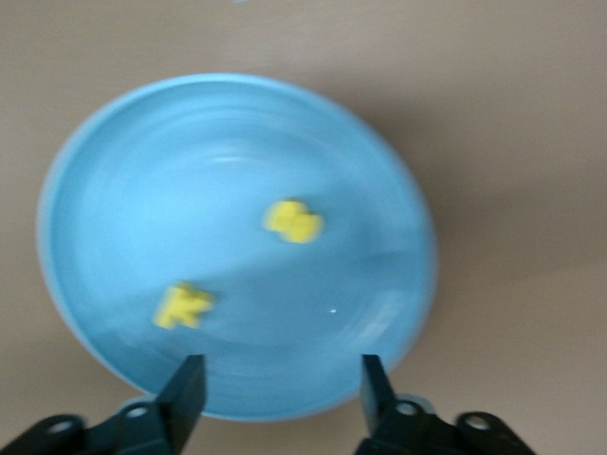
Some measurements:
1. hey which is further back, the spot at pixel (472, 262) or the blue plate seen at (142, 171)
the spot at pixel (472, 262)
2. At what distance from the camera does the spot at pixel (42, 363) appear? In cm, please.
24.3 cm
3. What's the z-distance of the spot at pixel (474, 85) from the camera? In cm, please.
17.9 cm
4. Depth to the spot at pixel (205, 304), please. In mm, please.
210 mm
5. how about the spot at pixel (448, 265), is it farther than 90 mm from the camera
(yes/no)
yes
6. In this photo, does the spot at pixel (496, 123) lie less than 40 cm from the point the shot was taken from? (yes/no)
yes
